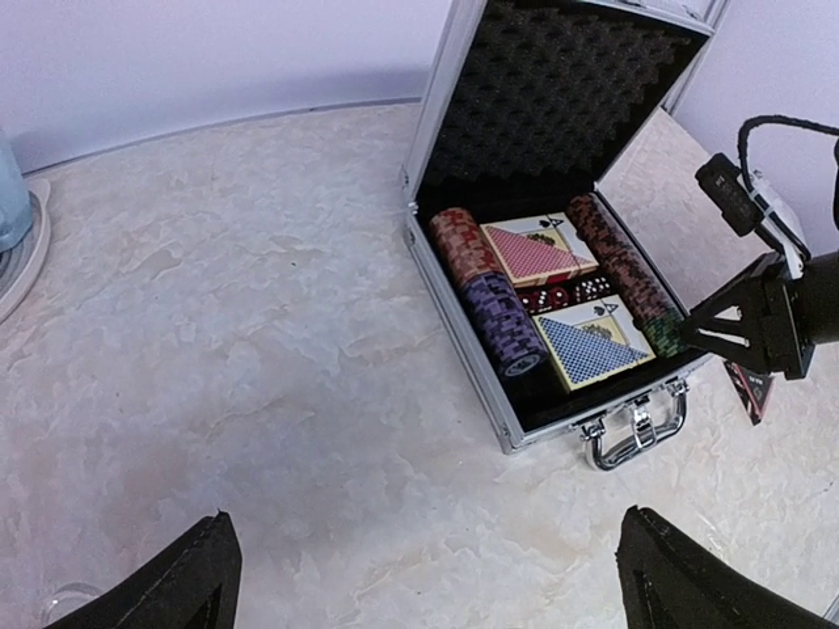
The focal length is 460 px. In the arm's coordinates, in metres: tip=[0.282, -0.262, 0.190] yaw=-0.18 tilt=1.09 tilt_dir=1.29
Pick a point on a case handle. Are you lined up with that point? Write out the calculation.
Case handle: pixel (648, 433)
Where the gripper would land if it went straight down: (370, 581)
Error right in the image ≈ 0.199 m
Error up in the image ≈ 0.093 m
Image right, in the arm's axes = (cos(yaw), sin(yaw)) = (cos(-0.18), sin(-0.18)) = (0.984, -0.179)
Image up, in the arm's axes = (-sin(yaw), cos(yaw)) = (0.179, 0.984)
Move = error right × image right + error up × image up = 0.199 × (0.984, -0.179) + 0.093 × (0.179, 0.984) = (0.212, 0.056) m
New position = tip + move = (0.282, -0.262) + (0.212, 0.056) = (0.494, -0.206) m
Distance to move = √(0.212² + 0.056²) = 0.219 m
Lined up (within 0.02 m)? 0.219 ≥ 0.02, so no
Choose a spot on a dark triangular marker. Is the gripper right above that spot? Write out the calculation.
Dark triangular marker: pixel (753, 385)
Where the gripper would land if it went straight down: (370, 581)
Error right in the image ≈ 0.345 m
Error up in the image ≈ 0.136 m
Image right, in the arm's axes = (cos(yaw), sin(yaw)) = (cos(-0.18), sin(-0.18)) = (0.984, -0.179)
Image up, in the arm's axes = (-sin(yaw), cos(yaw)) = (0.179, 0.984)
Move = error right × image right + error up × image up = 0.345 × (0.984, -0.179) + 0.136 × (0.179, 0.984) = (0.364, 0.072) m
New position = tip + move = (0.282, -0.262) + (0.364, 0.072) = (0.646, -0.190) m
Distance to move = √(0.364² + 0.072²) = 0.371 m
Lined up (within 0.02 m)? 0.371 ≥ 0.02, so no
